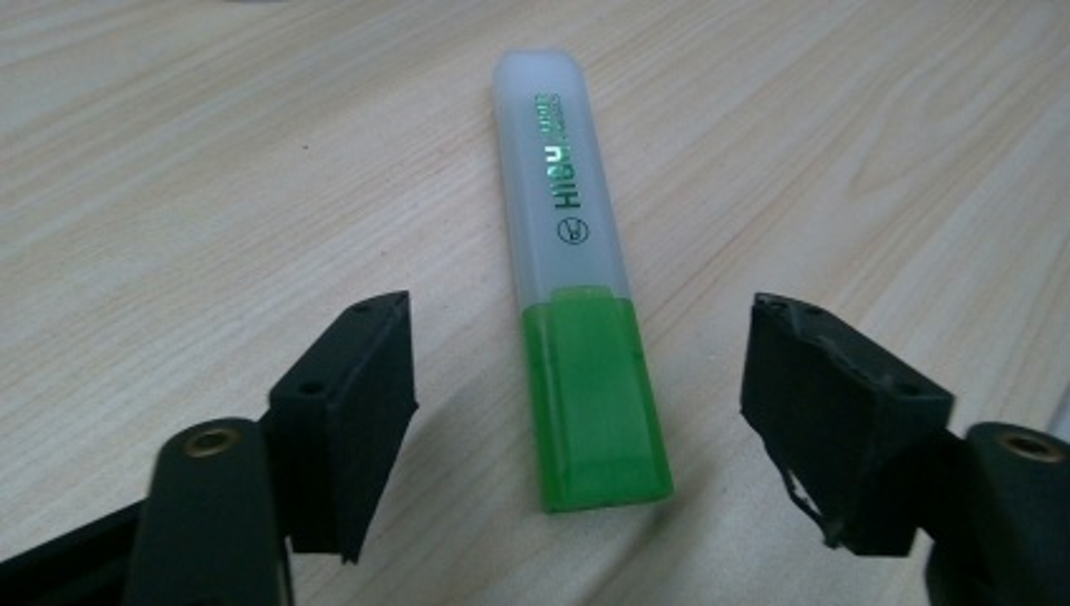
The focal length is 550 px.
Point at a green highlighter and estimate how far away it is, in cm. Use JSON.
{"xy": [604, 460], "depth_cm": 10.1}
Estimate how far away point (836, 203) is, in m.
0.152
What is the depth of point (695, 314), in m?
0.131
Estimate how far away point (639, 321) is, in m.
0.129
